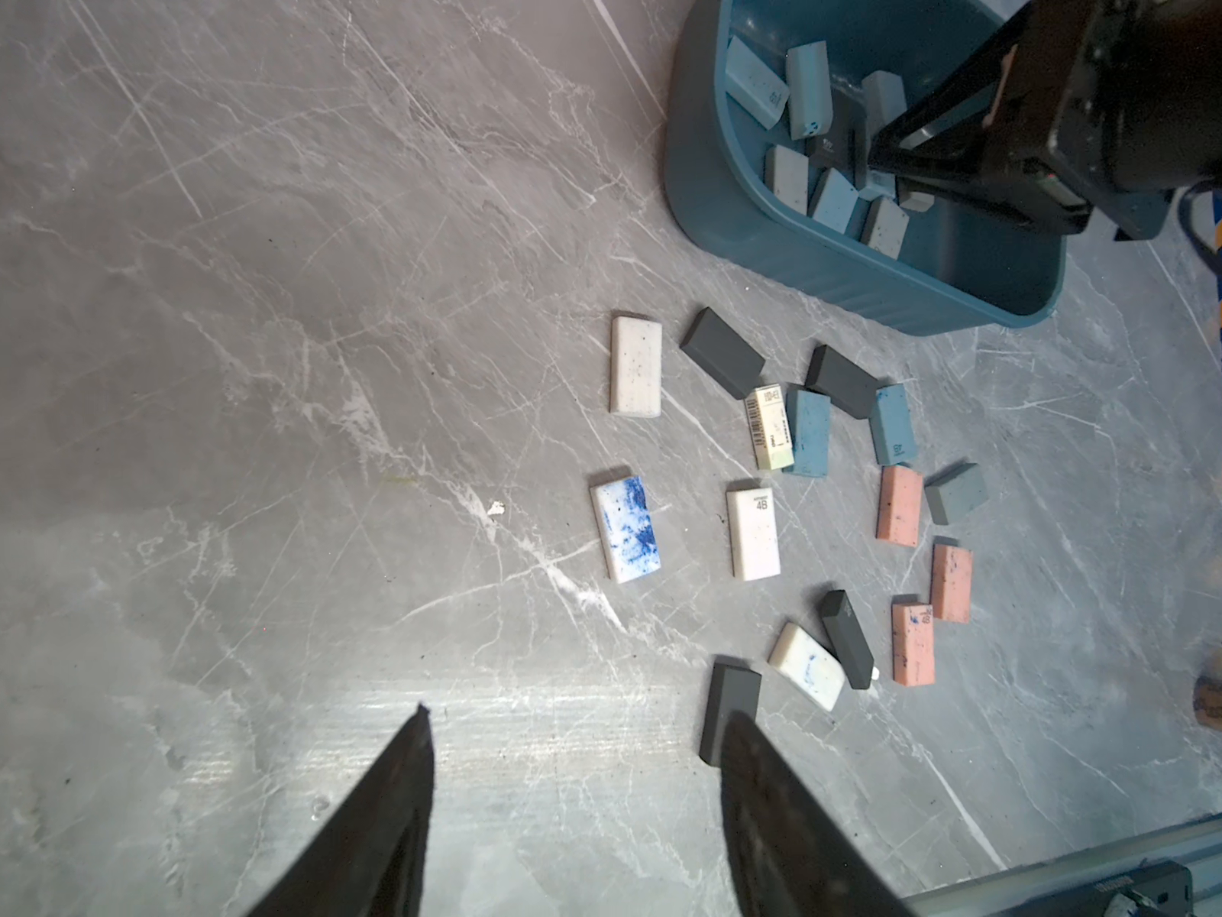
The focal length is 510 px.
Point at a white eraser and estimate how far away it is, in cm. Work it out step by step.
Location: (635, 332)
Edge pixels: (634, 416), (636, 318)
Span in the image = sqrt((636 - 634)^2 + (416 - 318)^2) = 98 px
Actual span: about 4.6 cm
Distance = focal length * actual span / span in the image = 510 * 4.6 / 98 = 23.9 cm
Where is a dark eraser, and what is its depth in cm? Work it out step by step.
Location: (717, 348)
Edge pixels: (692, 325), (756, 384)
Span in the image = sqrt((756 - 692)^2 + (384 - 325)^2) = 87 px
Actual span: about 4.7 cm
Distance = focal length * actual span / span in the image = 510 * 4.7 / 87 = 27.6 cm
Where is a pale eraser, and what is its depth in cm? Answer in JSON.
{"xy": [753, 507], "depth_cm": 27.2}
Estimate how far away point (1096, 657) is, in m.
0.39
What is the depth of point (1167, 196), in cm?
21.0
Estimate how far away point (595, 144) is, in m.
0.26
